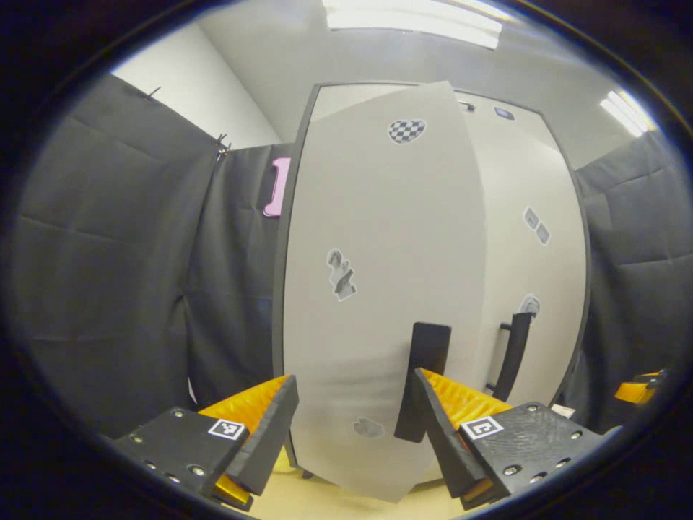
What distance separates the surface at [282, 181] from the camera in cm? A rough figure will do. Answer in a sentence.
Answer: The photo places the surface at [282, 181] at a depth of 95 centimetres.
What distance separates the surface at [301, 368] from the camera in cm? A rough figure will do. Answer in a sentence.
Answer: The photo places the surface at [301, 368] at a depth of 30 centimetres.
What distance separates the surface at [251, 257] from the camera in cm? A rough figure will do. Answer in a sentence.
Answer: The photo places the surface at [251, 257] at a depth of 89 centimetres.
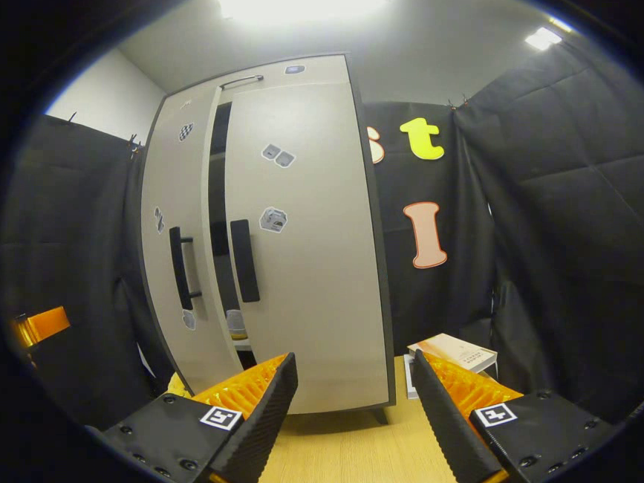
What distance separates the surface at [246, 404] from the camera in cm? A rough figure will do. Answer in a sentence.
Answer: The photo places the surface at [246, 404] at a depth of 8 centimetres.
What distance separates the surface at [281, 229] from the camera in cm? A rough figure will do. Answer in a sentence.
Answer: The photo places the surface at [281, 229] at a depth of 36 centimetres.
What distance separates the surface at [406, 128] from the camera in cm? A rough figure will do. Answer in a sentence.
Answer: The photo places the surface at [406, 128] at a depth of 99 centimetres.
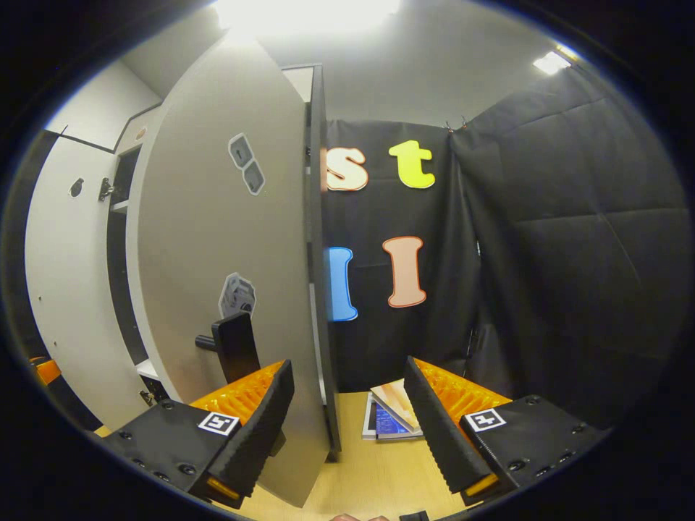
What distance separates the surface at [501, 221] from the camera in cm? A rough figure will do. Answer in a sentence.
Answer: The photo places the surface at [501, 221] at a depth of 70 centimetres.
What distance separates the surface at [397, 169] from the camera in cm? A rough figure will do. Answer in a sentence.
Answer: The photo places the surface at [397, 169] at a depth of 92 centimetres.
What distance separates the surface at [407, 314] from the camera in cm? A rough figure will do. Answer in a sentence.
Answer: The photo places the surface at [407, 314] at a depth of 86 centimetres.
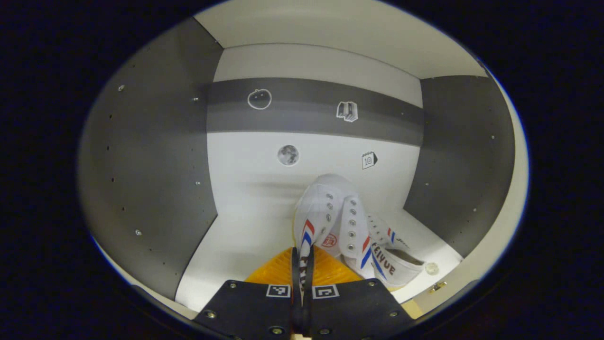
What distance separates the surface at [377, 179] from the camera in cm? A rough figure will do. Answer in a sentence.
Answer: The photo places the surface at [377, 179] at a depth of 35 centimetres.
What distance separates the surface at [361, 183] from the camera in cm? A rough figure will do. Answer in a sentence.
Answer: The photo places the surface at [361, 183] at a depth of 35 centimetres.
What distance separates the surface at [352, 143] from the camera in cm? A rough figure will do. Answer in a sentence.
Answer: The photo places the surface at [352, 143] at a depth of 31 centimetres.
